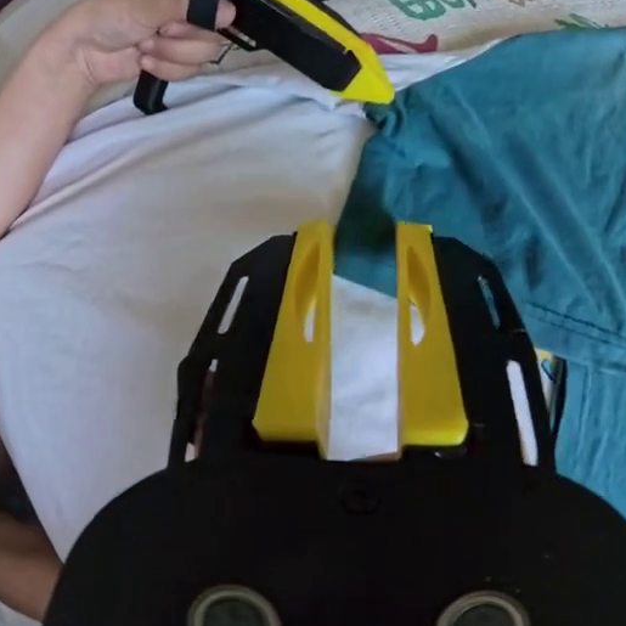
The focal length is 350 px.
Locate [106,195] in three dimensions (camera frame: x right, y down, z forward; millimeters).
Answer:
(-203, -101, 291)

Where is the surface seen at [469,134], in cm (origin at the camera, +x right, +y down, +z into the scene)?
(13.9, -15.6, 25.8)

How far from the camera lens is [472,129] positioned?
0.847 ft

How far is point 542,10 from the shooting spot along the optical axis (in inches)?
11.88

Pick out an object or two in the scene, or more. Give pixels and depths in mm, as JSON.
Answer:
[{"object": "pale grey sheet", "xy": [146, 249], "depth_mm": 264}]

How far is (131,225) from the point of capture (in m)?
0.272

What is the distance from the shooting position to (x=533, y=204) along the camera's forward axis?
25.2cm

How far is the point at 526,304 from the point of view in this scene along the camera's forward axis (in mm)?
239

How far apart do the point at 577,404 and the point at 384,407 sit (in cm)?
16.6

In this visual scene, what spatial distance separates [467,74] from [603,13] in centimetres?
40.2

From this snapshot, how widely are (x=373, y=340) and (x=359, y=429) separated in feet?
0.202

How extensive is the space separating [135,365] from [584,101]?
0.507m

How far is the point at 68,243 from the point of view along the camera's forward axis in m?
0.276

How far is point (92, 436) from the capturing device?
25.1 cm

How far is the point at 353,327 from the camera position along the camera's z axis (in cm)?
23.7
